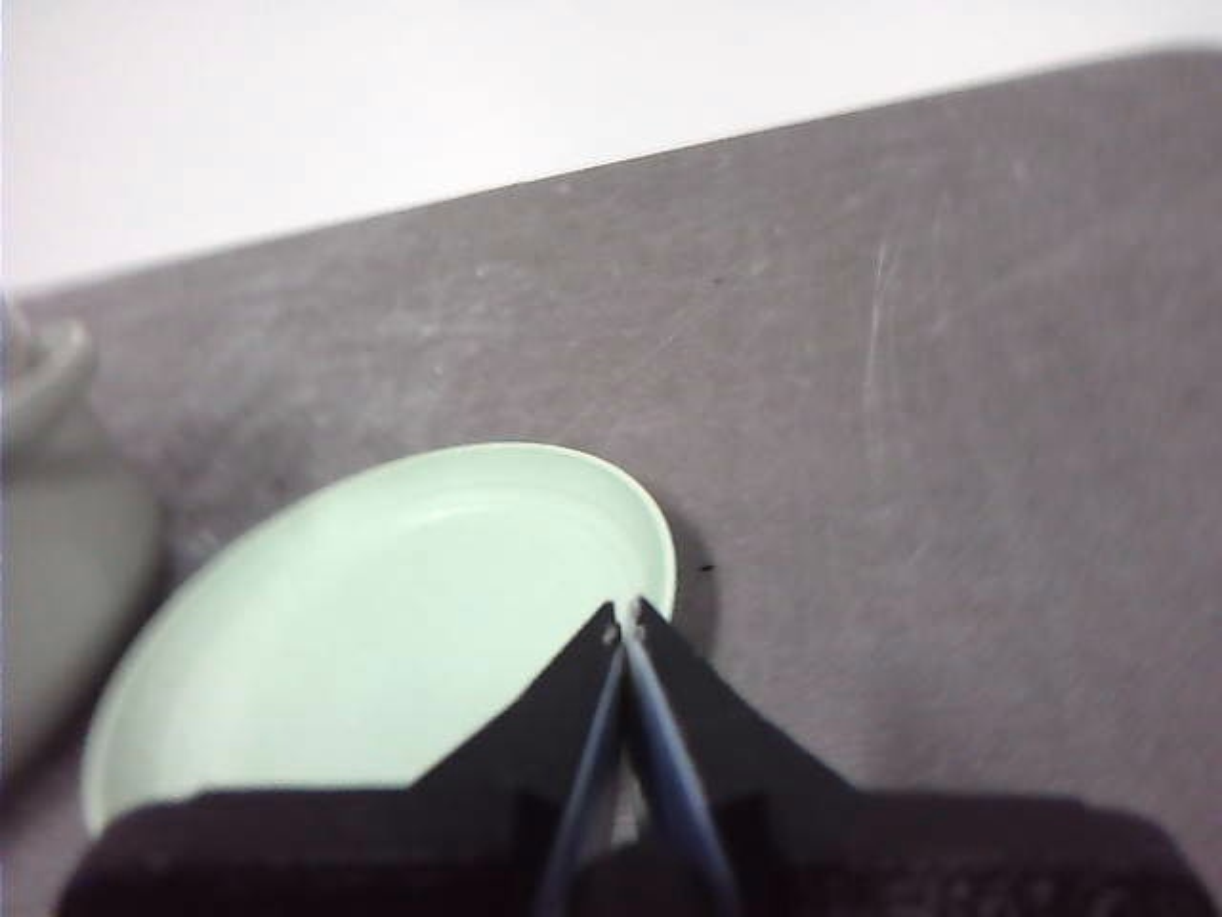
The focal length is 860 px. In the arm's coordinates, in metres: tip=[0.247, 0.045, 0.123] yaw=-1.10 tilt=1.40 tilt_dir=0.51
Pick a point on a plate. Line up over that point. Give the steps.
Plate: at (382, 631)
Where the gripper would land: below the image
Error right in the image: about -0.119 m
Error up in the image: about 0.140 m
Image right, in the arm's axes = (cos(yaw), sin(yaw)) = (cos(-1.10), sin(-1.10)) = (0.454, -0.891)
Image up, in the arm's axes = (-sin(yaw), cos(yaw)) = (0.891, 0.454)
Move = error right * image right + error up * image up = -0.119 * (0.454, -0.891) + 0.140 * (0.891, 0.454) = (0.071, 0.170) m
Target = tip + move = (0.247, 0.045) + (0.071, 0.170) = (0.318, 0.215) m
Distance to move = sqrt(0.071^2 + 0.170^2) = 0.184 m
Already lined up (within 0.02 m)? 0.184 >= 0.02, so no
